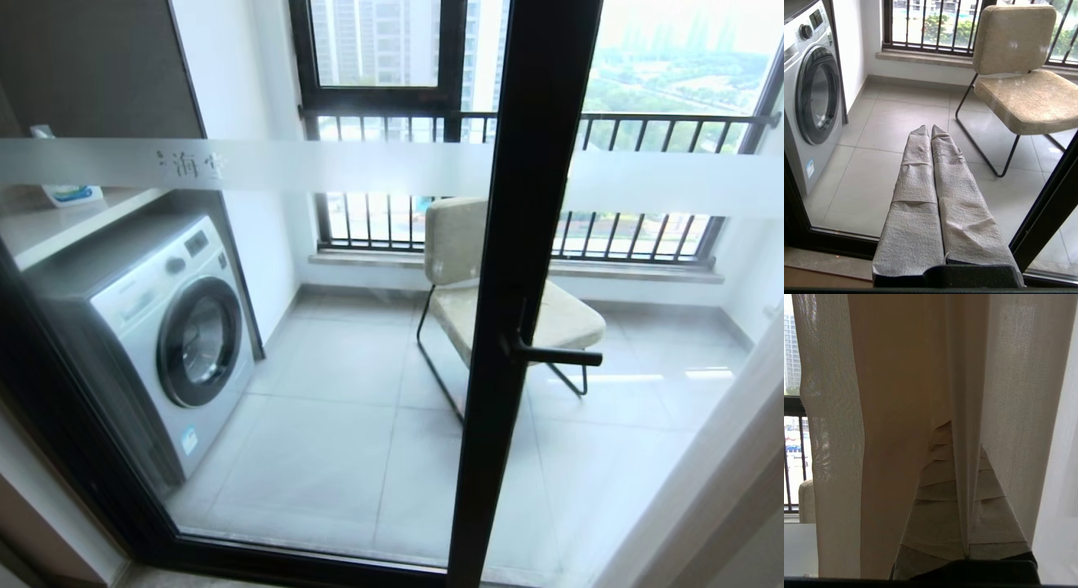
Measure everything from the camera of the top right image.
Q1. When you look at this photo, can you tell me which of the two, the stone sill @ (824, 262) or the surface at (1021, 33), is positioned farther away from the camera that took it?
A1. I'd go with the surface at (1021, 33).

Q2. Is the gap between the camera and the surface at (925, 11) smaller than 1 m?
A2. no

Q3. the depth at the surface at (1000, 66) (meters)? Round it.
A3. Its depth is about 1.75 m.

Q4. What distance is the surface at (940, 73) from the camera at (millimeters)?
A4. Around 2215 mm.

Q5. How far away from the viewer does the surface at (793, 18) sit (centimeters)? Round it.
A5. Approximately 102 cm.

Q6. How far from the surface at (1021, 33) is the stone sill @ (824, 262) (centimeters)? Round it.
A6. Looks like 165 cm.

